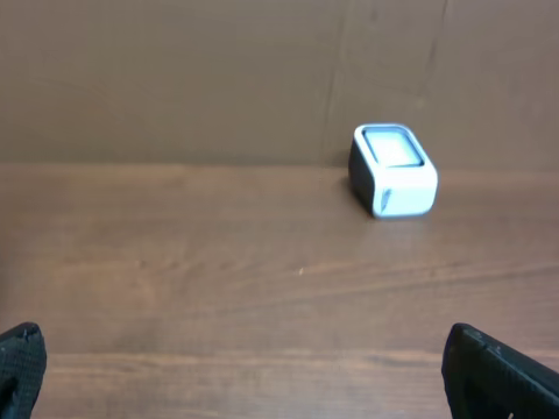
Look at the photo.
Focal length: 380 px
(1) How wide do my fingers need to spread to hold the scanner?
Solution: About 118 mm
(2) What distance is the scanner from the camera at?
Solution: About 495 mm
